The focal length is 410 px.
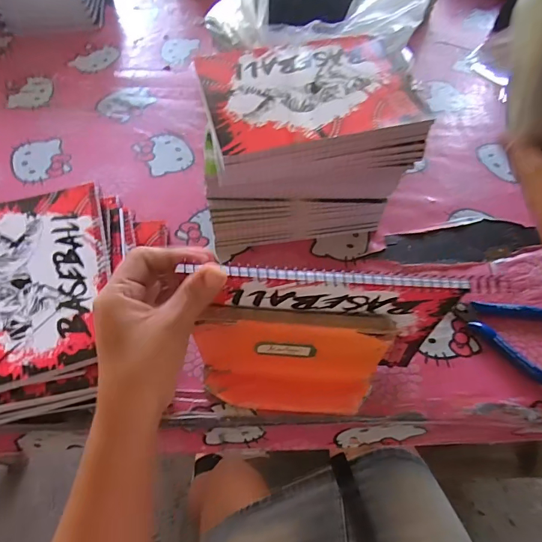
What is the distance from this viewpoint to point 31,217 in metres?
0.403

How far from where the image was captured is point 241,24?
52.6cm

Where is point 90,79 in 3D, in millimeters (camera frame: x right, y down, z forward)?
(-287, -305, 647)

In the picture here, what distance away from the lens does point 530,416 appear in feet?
1.246

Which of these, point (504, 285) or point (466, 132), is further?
point (466, 132)

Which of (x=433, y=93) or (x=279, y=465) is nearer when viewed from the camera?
(x=433, y=93)

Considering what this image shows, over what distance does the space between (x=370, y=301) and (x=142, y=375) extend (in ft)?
0.534

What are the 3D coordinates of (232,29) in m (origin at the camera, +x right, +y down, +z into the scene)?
(-0.052, -0.328, 0.551)

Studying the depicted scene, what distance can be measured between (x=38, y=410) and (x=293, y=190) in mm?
307

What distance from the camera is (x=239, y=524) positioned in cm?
54.9

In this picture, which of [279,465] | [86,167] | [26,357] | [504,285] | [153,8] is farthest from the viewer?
[279,465]

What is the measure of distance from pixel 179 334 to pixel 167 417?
147 millimetres

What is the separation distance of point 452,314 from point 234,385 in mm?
240

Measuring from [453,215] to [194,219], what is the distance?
32.2cm

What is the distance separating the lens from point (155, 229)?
473 millimetres

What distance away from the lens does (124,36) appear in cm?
71.9

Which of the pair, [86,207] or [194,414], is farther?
[86,207]

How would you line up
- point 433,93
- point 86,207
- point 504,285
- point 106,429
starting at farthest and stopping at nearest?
point 433,93 → point 504,285 → point 86,207 → point 106,429

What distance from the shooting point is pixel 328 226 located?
1.543 feet

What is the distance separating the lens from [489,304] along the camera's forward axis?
438mm

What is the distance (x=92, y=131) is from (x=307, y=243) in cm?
35.4

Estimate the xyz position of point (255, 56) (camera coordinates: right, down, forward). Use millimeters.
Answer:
(-16, -219, 415)

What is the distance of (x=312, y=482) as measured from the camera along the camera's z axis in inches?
22.53
